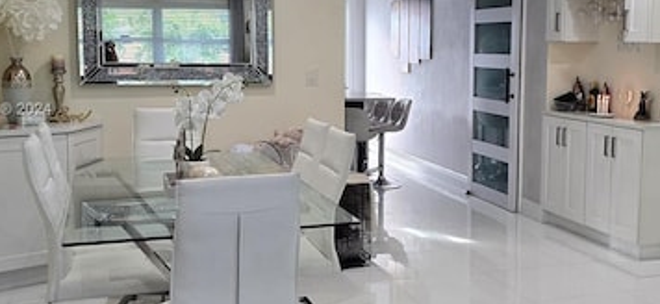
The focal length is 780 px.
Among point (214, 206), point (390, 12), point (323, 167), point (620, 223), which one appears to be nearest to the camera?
point (214, 206)

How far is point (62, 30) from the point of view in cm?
494

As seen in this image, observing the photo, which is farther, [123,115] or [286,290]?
[123,115]

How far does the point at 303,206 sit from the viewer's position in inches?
125

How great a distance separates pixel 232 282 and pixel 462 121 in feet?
16.3

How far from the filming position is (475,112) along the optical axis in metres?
6.95

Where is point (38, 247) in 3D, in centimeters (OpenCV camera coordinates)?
(-159, 52, 449)

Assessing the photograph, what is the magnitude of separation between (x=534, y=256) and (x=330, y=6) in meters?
2.20

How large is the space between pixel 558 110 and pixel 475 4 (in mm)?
1490

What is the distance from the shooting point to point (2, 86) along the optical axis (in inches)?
184

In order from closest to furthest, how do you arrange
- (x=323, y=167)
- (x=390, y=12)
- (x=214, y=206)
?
(x=214, y=206)
(x=323, y=167)
(x=390, y=12)

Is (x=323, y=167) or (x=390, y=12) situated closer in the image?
(x=323, y=167)

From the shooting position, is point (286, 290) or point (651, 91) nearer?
point (286, 290)

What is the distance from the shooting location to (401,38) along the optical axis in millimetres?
8541

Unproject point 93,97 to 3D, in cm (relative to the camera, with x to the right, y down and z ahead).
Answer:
(-148, -35, 506)

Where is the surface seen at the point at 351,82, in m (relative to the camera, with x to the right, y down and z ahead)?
(0.29, -0.92, 10.24)

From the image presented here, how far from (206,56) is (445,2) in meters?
3.00

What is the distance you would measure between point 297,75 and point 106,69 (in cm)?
124

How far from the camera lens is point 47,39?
4.91 m

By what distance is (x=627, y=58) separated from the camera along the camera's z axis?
208 inches

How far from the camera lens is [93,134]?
482 cm

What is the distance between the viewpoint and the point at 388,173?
8.19m

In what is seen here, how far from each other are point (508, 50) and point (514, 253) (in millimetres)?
1938
